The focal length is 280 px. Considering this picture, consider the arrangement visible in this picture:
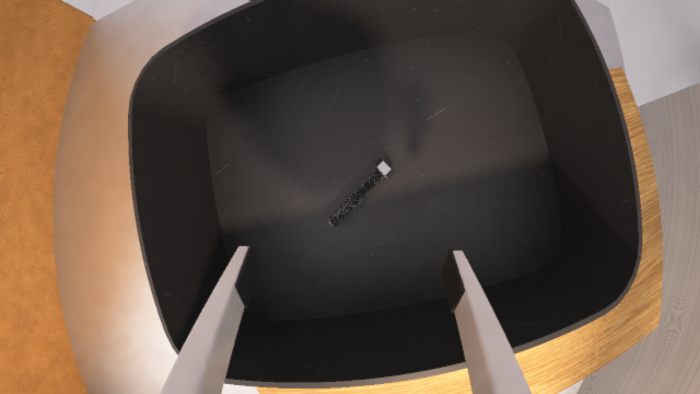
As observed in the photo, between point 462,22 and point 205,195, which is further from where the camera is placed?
point 205,195

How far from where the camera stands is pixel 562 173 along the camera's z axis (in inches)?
6.01

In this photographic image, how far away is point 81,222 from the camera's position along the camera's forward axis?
0.813ft

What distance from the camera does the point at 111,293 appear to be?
0.781ft

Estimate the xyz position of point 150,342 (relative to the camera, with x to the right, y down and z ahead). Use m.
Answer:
(-0.229, 0.166, 0.228)

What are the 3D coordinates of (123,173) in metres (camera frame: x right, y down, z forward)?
(-0.248, -0.026, 0.230)

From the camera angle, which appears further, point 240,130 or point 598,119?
point 240,130

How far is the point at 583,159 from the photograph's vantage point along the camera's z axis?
0.126m

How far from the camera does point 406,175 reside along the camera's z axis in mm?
182

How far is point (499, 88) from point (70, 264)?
57.1cm

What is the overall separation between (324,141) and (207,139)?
102mm

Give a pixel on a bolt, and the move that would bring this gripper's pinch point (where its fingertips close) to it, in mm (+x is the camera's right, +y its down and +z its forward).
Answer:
[359, 195], offset (6, -29, 63)

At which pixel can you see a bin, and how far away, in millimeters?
(459, 147), 177 millimeters

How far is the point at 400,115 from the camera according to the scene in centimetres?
18.3

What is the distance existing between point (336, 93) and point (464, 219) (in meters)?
0.126

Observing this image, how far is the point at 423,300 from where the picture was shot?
0.592 ft

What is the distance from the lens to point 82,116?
0.819 feet

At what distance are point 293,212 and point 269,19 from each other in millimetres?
129

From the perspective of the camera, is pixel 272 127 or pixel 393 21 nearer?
pixel 393 21
